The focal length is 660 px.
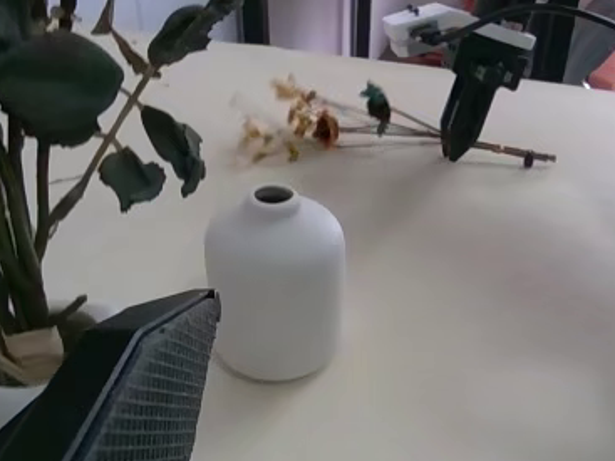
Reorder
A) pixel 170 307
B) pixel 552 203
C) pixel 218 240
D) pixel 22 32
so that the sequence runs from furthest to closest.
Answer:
pixel 552 203 > pixel 218 240 > pixel 22 32 > pixel 170 307

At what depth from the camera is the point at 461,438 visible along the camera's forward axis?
331 mm

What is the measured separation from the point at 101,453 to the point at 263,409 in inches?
11.82

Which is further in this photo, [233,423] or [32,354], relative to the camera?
[233,423]

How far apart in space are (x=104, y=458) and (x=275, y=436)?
0.29 meters

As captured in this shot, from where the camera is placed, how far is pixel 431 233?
1.636 feet

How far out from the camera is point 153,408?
7.8 centimetres

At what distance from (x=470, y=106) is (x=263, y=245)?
0.899 feet

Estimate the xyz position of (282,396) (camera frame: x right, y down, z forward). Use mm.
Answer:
(-13, 91, 363)

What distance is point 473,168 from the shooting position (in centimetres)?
59.4

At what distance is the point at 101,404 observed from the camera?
2.67 inches

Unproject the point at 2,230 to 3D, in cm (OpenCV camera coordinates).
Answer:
(-7.7, 0.0, 18.0)

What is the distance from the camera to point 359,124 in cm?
66.0

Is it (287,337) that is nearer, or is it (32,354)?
(32,354)

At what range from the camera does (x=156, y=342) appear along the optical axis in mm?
81

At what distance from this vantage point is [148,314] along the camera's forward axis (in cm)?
8.9

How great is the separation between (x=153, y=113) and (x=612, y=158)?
54.7 centimetres

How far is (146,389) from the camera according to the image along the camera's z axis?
3.00 inches

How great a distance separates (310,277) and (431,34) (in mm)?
250

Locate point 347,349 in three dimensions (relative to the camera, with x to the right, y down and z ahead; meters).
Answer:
(0.024, 0.071, 0.389)

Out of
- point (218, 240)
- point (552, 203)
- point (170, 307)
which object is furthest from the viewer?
point (552, 203)

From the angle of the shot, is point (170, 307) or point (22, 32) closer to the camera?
point (170, 307)

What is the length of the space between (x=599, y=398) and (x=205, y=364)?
1.034ft
